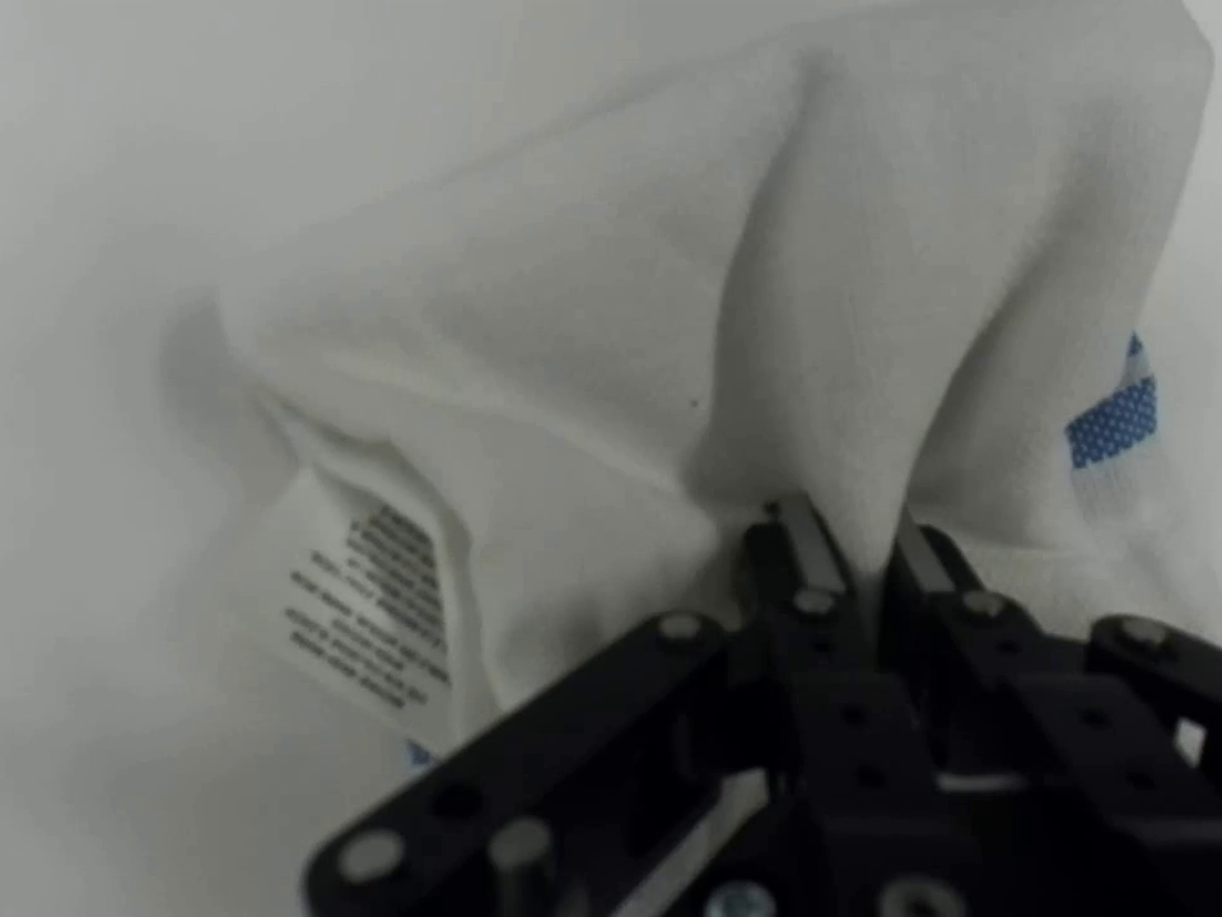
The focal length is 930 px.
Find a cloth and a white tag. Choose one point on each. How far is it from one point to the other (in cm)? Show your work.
Cloth: at (782, 284), depth: about 15.4 cm
White tag: at (335, 594), depth: about 16.8 cm
Offset across the image: about 9.5 cm
Depth offset = 16.8 - 15.4 = 1.4 cm
Total distance = sqrt(offset across the image^2 + depth offset^2) = sqrt(9.5^2 + 1.4^2) = 9.6 cm
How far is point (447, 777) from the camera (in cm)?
9.3
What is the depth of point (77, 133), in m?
0.155
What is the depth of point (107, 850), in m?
0.173
